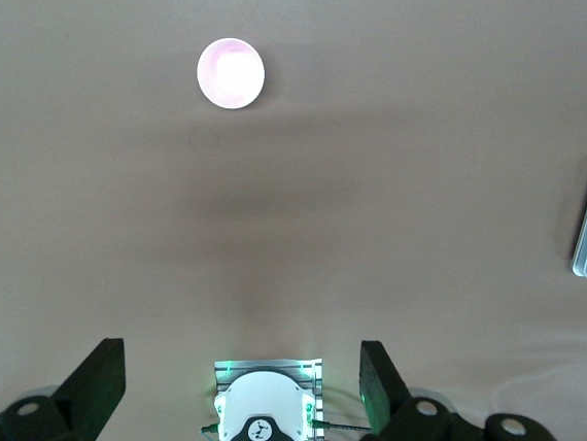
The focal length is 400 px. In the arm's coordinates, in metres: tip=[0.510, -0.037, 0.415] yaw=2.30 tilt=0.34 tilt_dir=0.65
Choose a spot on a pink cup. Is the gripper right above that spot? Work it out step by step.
Pink cup: pixel (231, 73)
Going straight down, the gripper lands at: (269, 117)
Error right in the picture ≈ -0.045 m
Error up in the picture ≈ 0.062 m
Picture right, in the arm's axes = (cos(yaw), sin(yaw)) = (cos(2.30), sin(2.30)) = (-0.666, 0.746)
Picture up, in the arm's axes = (-sin(yaw), cos(yaw)) = (-0.746, -0.666)
Move = error right * picture right + error up * picture up = -0.045 * (-0.666, 0.746) + 0.062 * (-0.746, -0.666) = (-0.016, -0.075) m
New position = tip + move = (0.510, -0.037) + (-0.016, -0.075) = (0.494, -0.112) m
Distance to move = sqrt((-0.016)^2 + (-0.075)^2) = 0.077 m
Lined up (within 0.02 m)? 0.077 >= 0.02, so no
